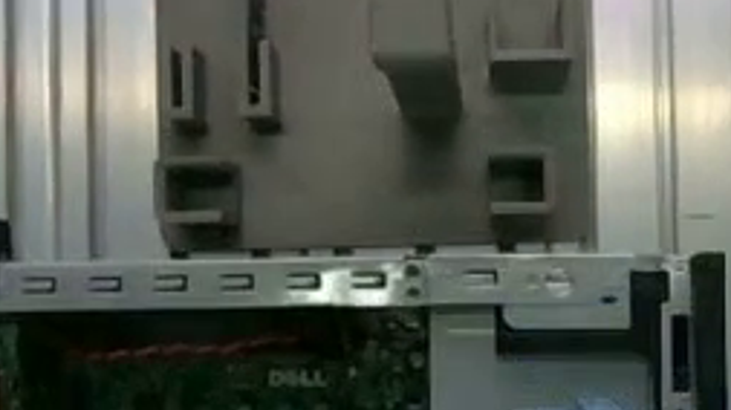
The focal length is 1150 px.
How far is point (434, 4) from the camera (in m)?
0.418
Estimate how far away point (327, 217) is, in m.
0.554
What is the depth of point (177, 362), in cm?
53.7
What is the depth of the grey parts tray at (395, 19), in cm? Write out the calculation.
Physical size ≈ 20.8 cm
Edge pixels: (158, 26), (585, 15)
Apparent size = √((585 - 158)² + (26 - 15)²) = 427 px
Distance = focal length · physical size / apparent size = 1150 · 20.8 / 427 = 56.0 cm
